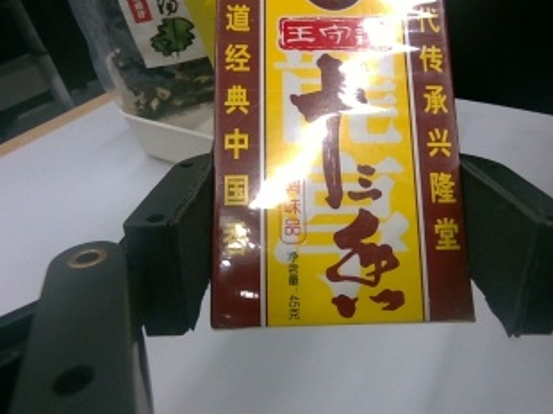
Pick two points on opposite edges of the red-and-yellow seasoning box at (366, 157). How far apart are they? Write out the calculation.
Physical size ≈ 5.3 cm
Endpoints: (214, 157), (457, 157)
Size in pixels = 457 − 214 = 243 px
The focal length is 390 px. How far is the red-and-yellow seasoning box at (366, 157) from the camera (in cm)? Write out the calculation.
Distance from the camera = focal length × physical size / size in pixels = 390 × 5.3 / 243 = 8.5 cm
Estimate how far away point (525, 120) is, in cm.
38.0
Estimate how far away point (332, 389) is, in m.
0.193
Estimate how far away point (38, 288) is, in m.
0.256
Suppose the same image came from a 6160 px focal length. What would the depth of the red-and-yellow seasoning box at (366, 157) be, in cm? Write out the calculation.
Distance from the camera = focal length × physical size / size in pixels = 6160 × 5.3 / 243 = 134.4 cm
